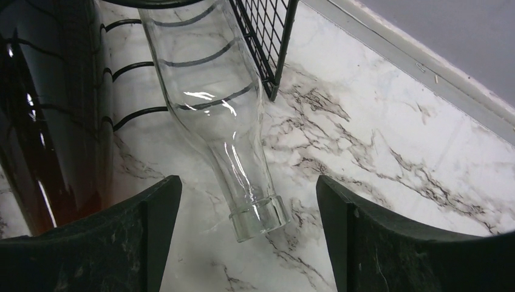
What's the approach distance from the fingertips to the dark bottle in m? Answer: Close to 0.036 metres.
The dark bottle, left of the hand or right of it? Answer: left
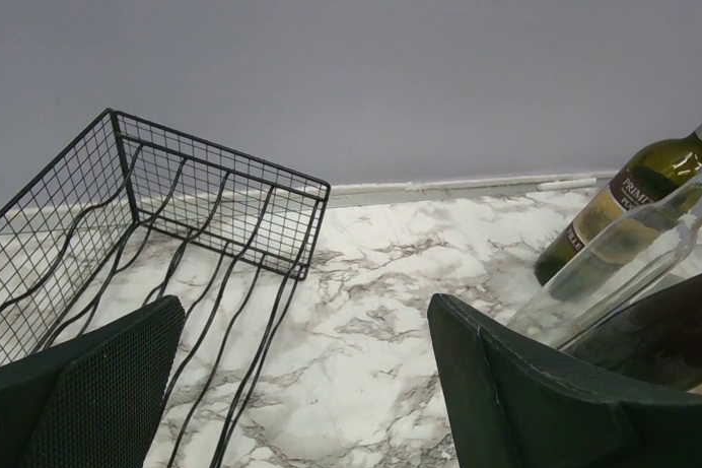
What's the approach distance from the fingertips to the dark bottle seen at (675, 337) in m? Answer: Close to 0.071 metres.
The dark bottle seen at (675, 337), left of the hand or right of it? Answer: right
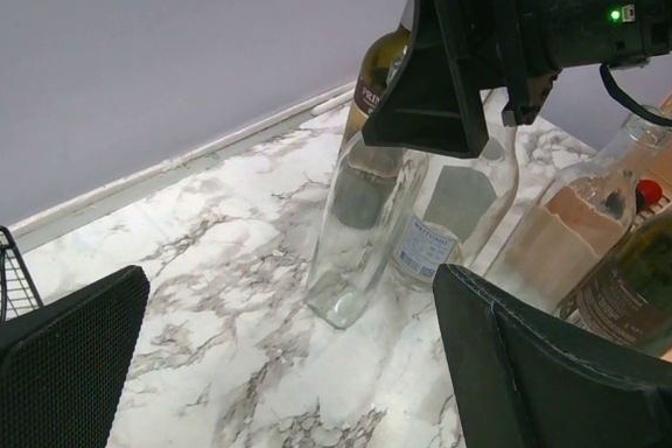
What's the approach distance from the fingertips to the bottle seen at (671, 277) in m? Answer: Close to 0.094 metres.
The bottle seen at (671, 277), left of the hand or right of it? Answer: right
